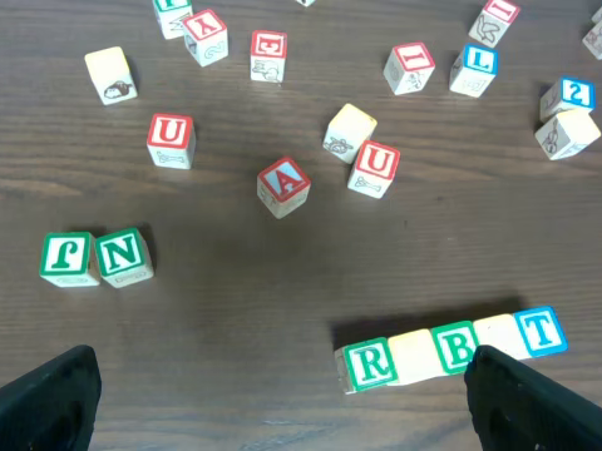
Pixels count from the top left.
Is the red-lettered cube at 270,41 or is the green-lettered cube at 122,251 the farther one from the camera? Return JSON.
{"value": "red-lettered cube"}
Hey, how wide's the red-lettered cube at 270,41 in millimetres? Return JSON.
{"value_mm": 30}
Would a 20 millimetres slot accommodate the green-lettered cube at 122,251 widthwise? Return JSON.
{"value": false}
